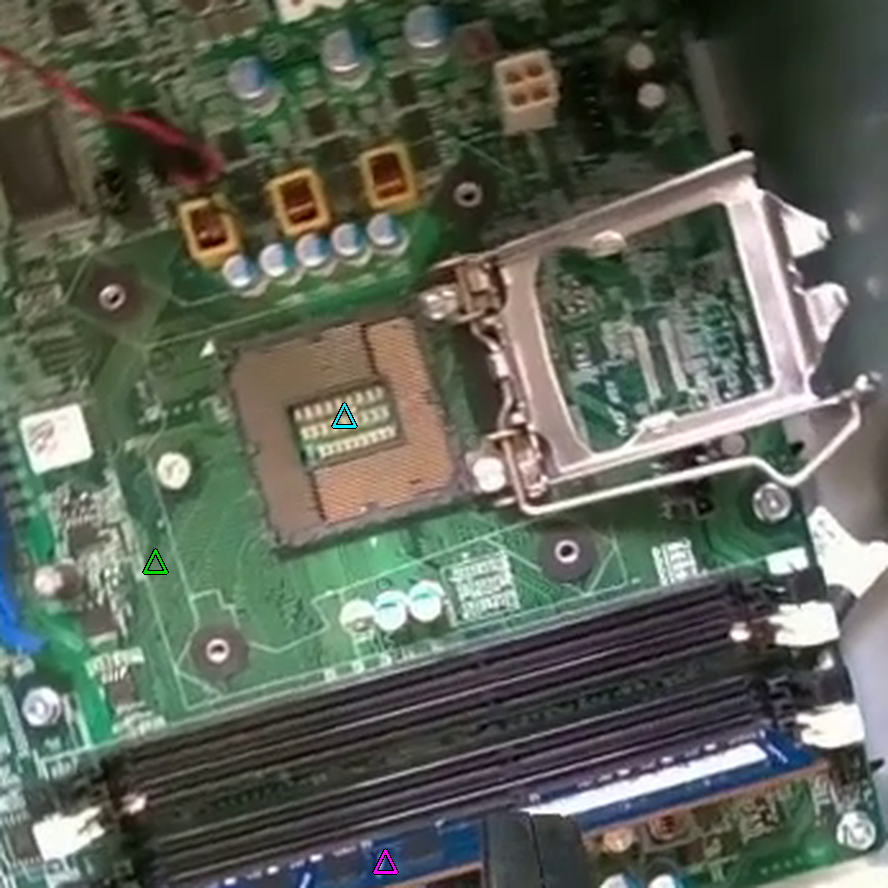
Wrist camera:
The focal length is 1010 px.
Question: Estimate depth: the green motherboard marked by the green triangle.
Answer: 20.7 centimeters

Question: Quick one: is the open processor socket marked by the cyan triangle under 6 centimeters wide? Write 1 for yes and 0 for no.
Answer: 1

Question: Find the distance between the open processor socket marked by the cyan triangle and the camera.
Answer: 20.5 centimeters

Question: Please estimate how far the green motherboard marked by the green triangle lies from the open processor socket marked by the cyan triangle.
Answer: 4.9 centimeters

